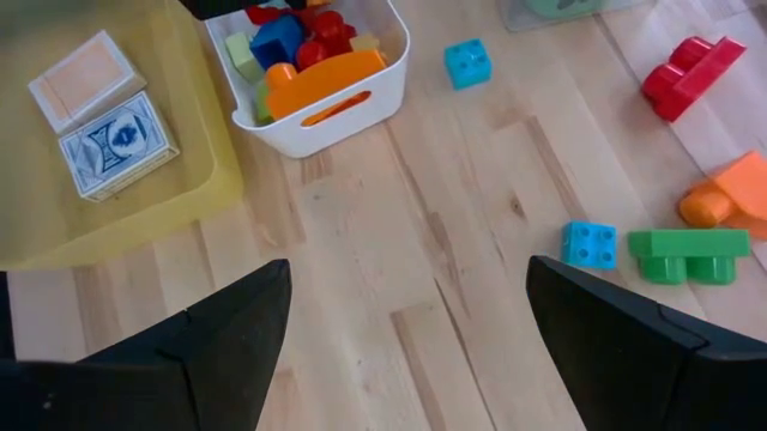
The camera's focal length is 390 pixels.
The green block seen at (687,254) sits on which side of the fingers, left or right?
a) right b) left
a) right
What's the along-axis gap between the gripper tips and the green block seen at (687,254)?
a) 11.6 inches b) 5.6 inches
b) 5.6 inches
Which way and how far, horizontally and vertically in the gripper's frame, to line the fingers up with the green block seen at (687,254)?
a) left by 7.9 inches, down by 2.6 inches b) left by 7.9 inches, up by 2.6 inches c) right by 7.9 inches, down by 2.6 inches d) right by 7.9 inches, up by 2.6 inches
c) right by 7.9 inches, down by 2.6 inches
